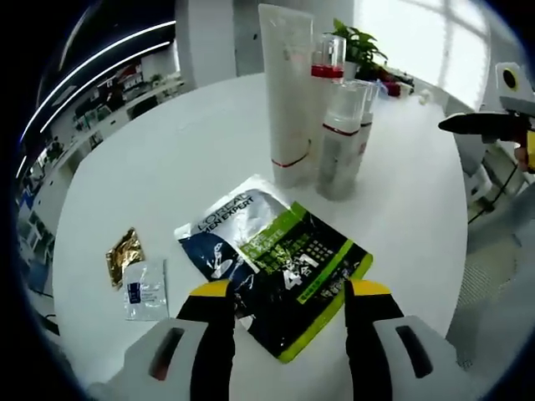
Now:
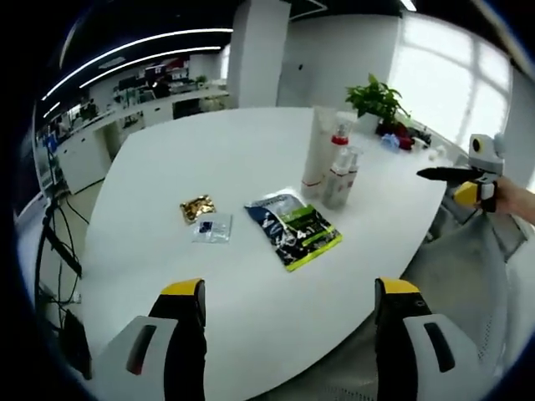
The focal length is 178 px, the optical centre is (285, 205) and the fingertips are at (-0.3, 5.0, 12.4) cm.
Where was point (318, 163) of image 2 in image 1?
[296, 118]
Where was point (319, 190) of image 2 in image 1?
[307, 168]
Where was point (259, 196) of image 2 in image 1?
[204, 212]
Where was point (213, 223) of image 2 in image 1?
[142, 285]
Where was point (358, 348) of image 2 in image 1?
out of view
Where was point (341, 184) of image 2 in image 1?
[350, 151]
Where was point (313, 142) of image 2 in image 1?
[277, 82]
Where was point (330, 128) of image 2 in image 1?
[303, 48]
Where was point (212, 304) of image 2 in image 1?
out of view
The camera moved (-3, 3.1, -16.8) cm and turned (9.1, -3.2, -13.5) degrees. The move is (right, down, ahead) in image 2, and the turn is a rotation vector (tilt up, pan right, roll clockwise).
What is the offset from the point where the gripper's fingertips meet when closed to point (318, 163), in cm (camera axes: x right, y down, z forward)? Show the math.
Same point in image 1: (296, 118)
Lens distortion: small
With the camera's turn undone = (296, 118) rotated by (-9.1, 3.2, 13.5) degrees = (321, 156)
Shift in y = 156 - 163 = -7 px, too small to triangulate
Depth ~ 32.4 cm
Right of the camera ~ 6.3 cm
Down from the camera ~ -8.0 cm
Offset = (right, down, depth) - fingertips = (6.3, -8.0, 32.4) - (-0.3, 5.0, 12.4) = (6.6, -13.0, 20.0) cm
Would closing now pinch that exact spot? no
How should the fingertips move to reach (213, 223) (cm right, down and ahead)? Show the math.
Same point in image 1: (142, 285)
Lens distortion: too large to triangulate
Depth ~ 28.8 cm
Right of the camera ~ -12.4 cm
Down from the camera ~ 3.1 cm
Offset = (right, down, depth) - fingertips = (-12.4, 3.1, 28.8) - (-0.3, 5.0, 12.4) = (-12.1, -1.9, 16.4) cm
Would closing now pinch that exact spot? no
